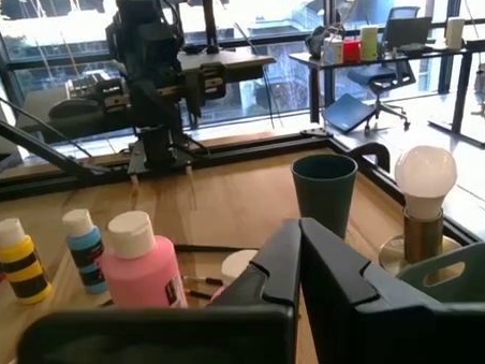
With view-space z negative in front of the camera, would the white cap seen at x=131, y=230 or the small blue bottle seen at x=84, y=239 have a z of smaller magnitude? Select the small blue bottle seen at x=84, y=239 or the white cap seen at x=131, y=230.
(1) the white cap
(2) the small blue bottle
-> (1) the white cap
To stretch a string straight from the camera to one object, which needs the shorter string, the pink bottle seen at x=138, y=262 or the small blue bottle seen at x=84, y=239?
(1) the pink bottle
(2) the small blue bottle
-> (1) the pink bottle
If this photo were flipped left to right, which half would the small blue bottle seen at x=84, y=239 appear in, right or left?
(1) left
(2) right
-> (2) right
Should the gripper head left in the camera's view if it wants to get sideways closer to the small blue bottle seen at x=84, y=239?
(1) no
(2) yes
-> (2) yes
